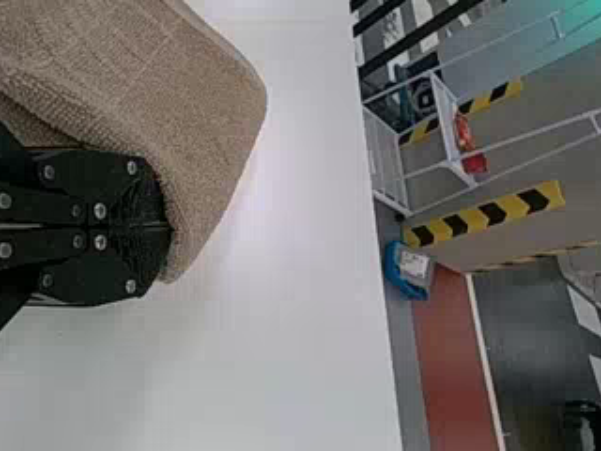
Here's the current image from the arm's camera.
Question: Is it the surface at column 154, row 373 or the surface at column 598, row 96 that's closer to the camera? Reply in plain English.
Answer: Looking at the surface at column 154, row 373 and the surface at column 598, row 96, the camera sits closer to the surface at column 154, row 373.

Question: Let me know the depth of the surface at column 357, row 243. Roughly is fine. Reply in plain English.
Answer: The z-distance from the camera to the surface at column 357, row 243 is 0.4 metres.

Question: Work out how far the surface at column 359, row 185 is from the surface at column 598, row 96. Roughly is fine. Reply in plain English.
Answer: In the real scene, the surface at column 359, row 185 and the surface at column 598, row 96 are separated by 1.9 metres, point to point.

